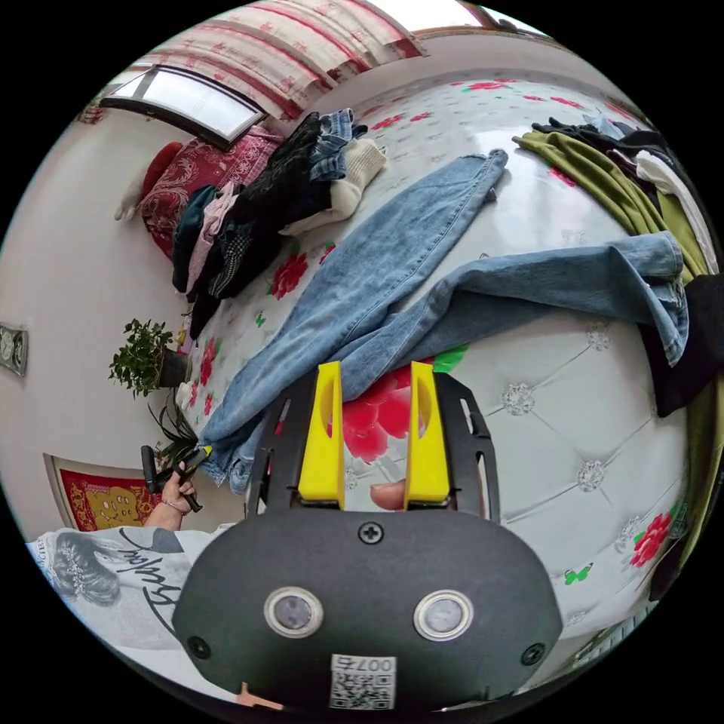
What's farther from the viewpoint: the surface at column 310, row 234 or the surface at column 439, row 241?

the surface at column 310, row 234

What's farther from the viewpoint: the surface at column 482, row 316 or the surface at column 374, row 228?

the surface at column 374, row 228

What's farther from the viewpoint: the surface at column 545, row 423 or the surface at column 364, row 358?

the surface at column 364, row 358

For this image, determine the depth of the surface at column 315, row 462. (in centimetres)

about 6.8 centimetres

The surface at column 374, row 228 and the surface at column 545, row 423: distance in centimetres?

about 34.8 centimetres

